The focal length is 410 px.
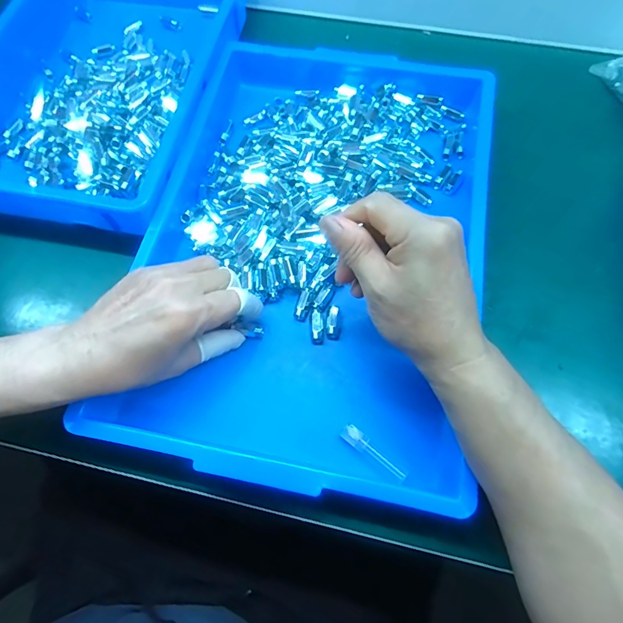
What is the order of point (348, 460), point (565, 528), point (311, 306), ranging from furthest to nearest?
point (311, 306), point (348, 460), point (565, 528)

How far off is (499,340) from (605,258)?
13.8 cm

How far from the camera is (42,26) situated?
481 millimetres

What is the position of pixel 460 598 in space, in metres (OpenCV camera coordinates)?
(0.174, 0.335, 0.479)

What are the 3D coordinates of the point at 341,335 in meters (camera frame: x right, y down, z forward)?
(0.026, 0.020, 0.357)

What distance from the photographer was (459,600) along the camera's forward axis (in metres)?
0.48

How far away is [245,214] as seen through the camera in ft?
1.27

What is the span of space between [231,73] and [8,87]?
247mm

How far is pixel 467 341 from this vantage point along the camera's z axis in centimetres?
25.1

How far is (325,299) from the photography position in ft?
1.20

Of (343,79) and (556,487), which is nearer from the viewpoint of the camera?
(556,487)

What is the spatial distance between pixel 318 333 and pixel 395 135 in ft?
0.74

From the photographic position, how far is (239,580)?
0.49 metres

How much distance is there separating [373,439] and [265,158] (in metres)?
0.29

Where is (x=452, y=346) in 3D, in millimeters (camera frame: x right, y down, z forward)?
(86, 21, 250)

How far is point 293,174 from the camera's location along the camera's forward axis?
1.324 feet

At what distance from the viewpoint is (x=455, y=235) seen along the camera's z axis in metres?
0.25

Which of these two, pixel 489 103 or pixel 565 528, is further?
pixel 489 103

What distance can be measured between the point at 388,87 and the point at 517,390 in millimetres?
350

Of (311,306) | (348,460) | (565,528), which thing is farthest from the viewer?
(311,306)

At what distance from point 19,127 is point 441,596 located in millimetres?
729

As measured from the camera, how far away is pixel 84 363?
0.27 m

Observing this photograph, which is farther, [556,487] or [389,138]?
[389,138]
